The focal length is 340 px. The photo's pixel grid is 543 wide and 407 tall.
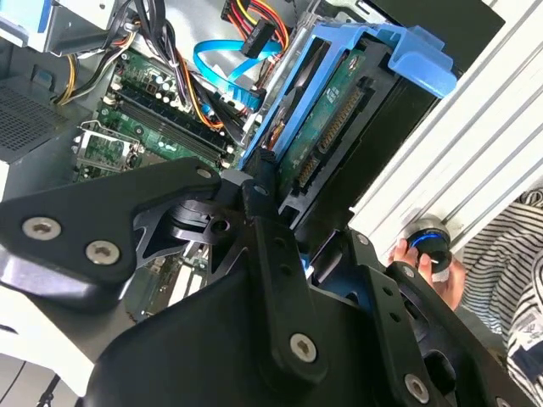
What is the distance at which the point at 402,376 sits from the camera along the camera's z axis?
0.067 meters

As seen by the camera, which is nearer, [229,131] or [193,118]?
[229,131]

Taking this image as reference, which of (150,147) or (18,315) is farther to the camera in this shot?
(150,147)

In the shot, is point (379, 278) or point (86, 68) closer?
point (379, 278)

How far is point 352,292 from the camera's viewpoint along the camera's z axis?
0.103 metres

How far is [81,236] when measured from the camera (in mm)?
68

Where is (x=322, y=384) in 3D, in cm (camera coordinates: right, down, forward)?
(1.0, 3.6, 6.5)

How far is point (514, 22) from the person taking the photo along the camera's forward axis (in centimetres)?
36.1

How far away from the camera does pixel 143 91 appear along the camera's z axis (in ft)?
1.255

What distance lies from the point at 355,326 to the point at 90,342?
5.9 centimetres

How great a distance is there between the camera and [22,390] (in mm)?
1209

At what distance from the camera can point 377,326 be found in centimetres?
7.8

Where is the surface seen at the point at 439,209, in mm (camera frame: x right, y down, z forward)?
(243, 10, 480)

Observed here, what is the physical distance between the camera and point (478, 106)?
405 millimetres

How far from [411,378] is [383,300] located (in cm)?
2.2

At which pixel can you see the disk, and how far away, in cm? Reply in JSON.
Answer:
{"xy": [330, 119], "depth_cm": 11.8}

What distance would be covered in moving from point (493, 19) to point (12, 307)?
270mm

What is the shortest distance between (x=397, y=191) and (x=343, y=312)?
0.415 meters
